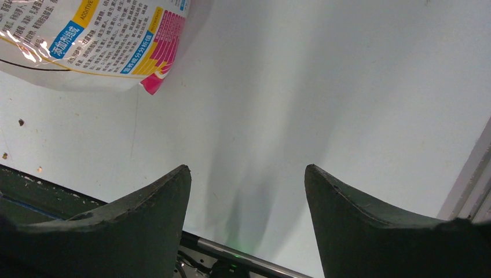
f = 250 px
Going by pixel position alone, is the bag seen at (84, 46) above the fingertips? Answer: yes
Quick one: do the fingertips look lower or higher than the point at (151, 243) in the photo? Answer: higher
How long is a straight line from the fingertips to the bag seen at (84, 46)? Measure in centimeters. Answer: 15.4
